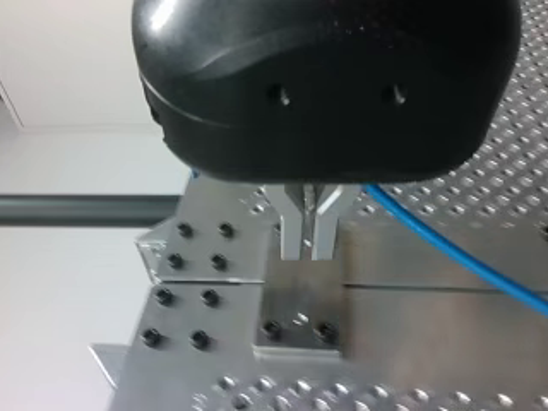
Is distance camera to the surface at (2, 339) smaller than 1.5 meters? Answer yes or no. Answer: Yes
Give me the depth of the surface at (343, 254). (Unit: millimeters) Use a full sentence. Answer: Seen from the camera, the surface at (343, 254) lies at a depth of 342 millimeters.
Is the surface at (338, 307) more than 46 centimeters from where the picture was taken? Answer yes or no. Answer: No
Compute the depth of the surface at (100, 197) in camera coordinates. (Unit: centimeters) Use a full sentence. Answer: The surface at (100, 197) is at a depth of 45.7 centimeters.
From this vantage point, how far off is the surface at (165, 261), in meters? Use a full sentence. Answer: The surface at (165, 261) lies at roughly 0.353 meters from the camera.
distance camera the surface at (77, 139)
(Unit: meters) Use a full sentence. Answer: The camera sees the surface at (77, 139) at a depth of 1.715 meters.
